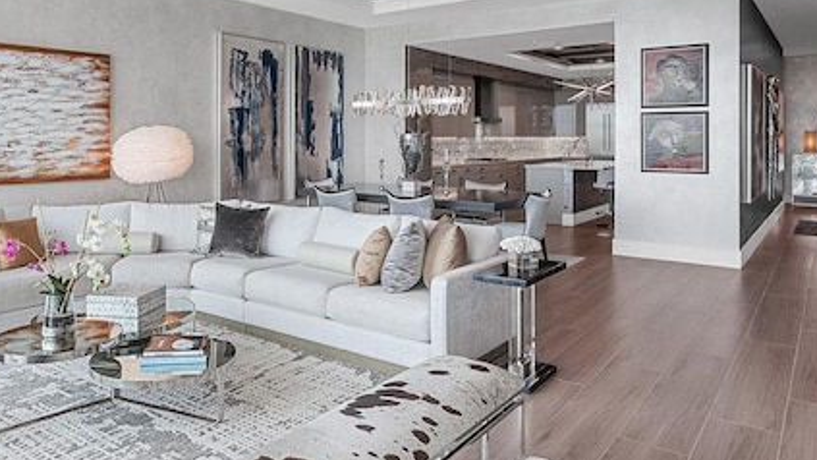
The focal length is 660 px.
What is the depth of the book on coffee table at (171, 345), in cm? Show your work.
Opposite edges: (146, 345), (210, 345)
Physical size ≈ 29.9 cm
Size in the image = 210 − 146 = 64 px
Depth = focal length × physical size ÷ size in the image = 660 × 29.9 ÷ 64 = 308.3 cm
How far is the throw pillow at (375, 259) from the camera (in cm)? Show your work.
Opposite edges: (380, 226), (363, 286)
Physical size ≈ 38.5 cm
Size in the image = √((380 − 363)² + (286 − 226)²) = 62 px
Depth = focal length × physical size ÷ size in the image = 660 × 38.5 ÷ 62 = 409.8 cm
